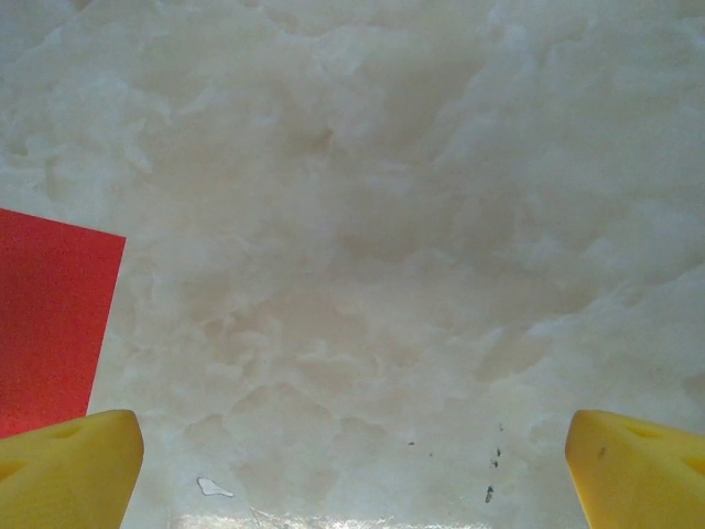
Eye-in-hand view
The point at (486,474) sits 16.2 centimetres from the camera.
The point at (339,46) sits 18.2 centimetres from the camera.
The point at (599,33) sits 16.3 centimetres from the camera.
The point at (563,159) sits 16.3 centimetres from the camera.
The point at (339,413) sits 17.4 centimetres from the camera.
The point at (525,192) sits 16.5 centimetres from the camera.
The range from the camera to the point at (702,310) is 15.1 centimetres.
